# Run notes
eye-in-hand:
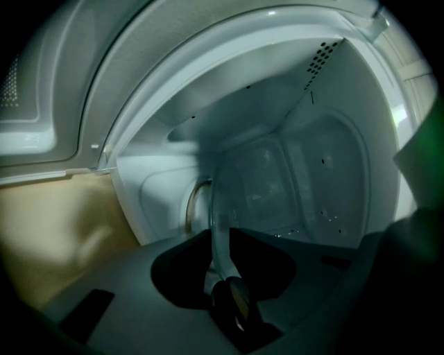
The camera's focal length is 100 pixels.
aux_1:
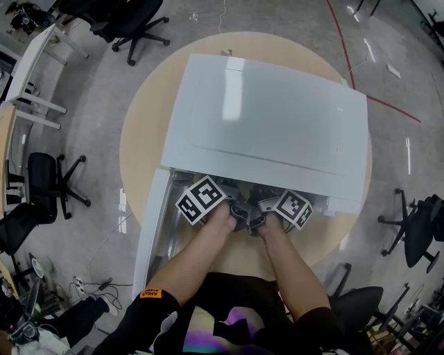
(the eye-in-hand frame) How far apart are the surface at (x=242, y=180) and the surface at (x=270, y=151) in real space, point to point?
0.107m

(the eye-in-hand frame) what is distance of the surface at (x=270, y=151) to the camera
0.256m

